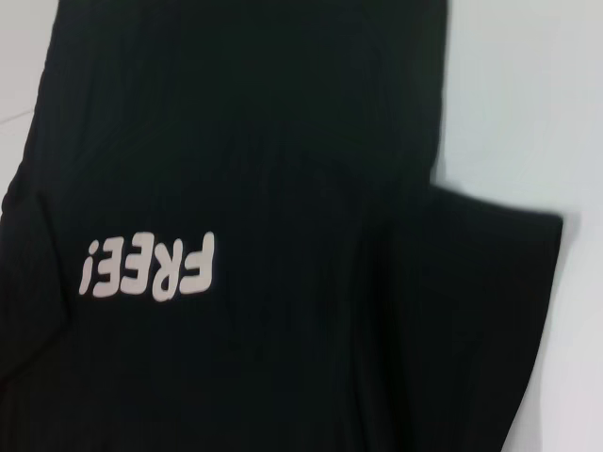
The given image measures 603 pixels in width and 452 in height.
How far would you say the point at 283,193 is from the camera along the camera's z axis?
1.388 feet

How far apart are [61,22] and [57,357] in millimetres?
427

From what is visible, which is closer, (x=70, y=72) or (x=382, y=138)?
(x=382, y=138)

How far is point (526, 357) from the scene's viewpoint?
294mm

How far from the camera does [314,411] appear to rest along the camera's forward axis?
1.174 ft

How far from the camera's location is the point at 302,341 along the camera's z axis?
0.38 m

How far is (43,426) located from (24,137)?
359 mm

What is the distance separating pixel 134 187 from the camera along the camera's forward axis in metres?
0.54

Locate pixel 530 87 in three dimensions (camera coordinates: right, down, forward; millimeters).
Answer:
(129, -82, 333)

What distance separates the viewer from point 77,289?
54.7cm

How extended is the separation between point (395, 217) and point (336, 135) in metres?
0.08

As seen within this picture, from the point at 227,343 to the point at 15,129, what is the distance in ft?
1.58

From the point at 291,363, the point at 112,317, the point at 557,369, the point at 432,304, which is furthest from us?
the point at 112,317

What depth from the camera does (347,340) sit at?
355 mm

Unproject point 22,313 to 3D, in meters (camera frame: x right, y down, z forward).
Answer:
(-0.289, 0.086, 0.586)

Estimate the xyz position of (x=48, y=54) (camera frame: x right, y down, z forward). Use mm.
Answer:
(-321, -216, 716)

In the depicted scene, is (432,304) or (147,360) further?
(147,360)

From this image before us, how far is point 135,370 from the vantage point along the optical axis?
0.47 meters

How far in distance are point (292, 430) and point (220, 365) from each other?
0.258 ft

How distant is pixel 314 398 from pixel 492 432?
4.40 inches

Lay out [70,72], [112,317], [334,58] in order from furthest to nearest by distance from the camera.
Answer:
[70,72]
[112,317]
[334,58]

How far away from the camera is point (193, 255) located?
464 mm

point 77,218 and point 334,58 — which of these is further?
point 77,218
